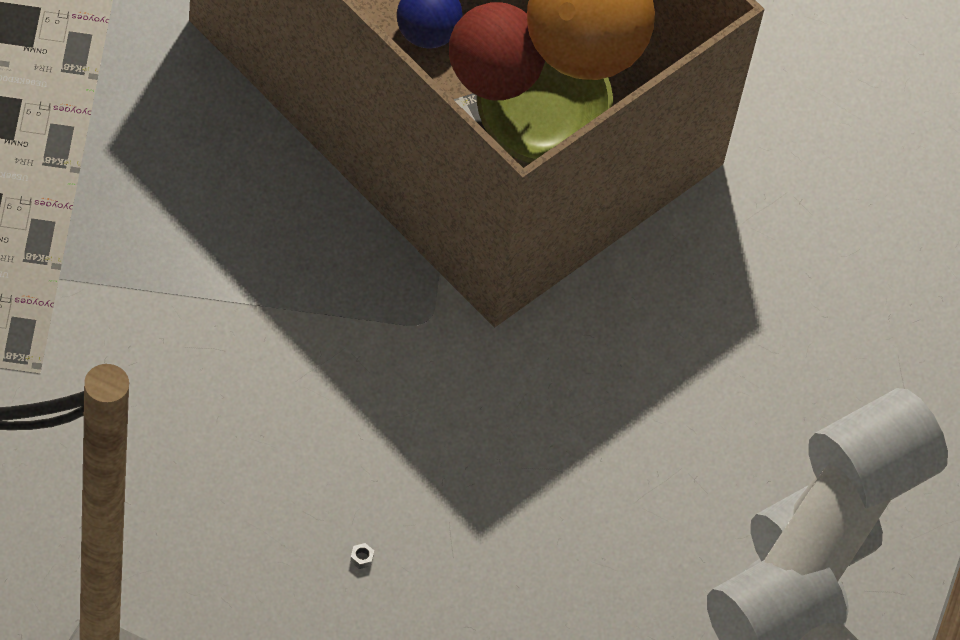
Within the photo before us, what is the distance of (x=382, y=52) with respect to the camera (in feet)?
7.764

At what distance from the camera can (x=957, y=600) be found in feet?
11.333

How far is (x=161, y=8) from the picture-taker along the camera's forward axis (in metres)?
2.562

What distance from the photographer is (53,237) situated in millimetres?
2461

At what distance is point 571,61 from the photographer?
2390mm

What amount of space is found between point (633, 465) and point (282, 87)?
0.336 metres

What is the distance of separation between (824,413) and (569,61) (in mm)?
275

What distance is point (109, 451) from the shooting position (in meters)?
2.003

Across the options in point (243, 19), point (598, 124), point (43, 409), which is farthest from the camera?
point (243, 19)

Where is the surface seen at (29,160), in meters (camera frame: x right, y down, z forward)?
(-0.286, -0.101, 2.490)

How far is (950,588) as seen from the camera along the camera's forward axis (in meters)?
2.392

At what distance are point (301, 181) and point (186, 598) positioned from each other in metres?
0.308

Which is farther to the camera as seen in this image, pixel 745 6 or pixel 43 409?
pixel 745 6

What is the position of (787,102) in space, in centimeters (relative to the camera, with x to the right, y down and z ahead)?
(20.1, -14.2, 257.1)

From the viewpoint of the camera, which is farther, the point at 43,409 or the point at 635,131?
the point at 635,131

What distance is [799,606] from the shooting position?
211.3 centimetres

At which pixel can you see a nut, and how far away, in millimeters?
[365, 550], 2362 millimeters

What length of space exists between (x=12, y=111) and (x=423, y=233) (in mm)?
279
